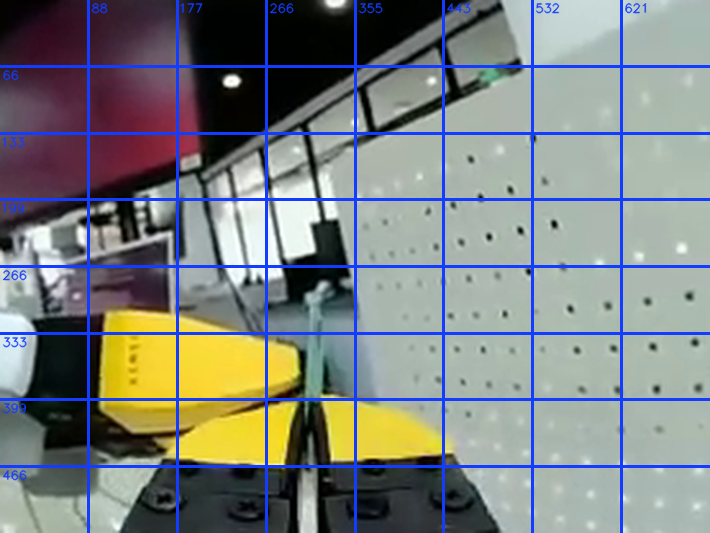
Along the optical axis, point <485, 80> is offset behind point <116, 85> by 3.1 m.
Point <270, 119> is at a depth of 5.5 m.
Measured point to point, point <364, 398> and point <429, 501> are 2.4 m apart.
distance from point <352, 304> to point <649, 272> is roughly 2.4 m
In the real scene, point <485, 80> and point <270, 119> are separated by 2.6 m, point to point.
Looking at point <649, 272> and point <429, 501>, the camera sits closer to point <429, 501>.
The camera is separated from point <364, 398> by 2.5 m.
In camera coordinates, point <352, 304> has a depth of 2.6 m.
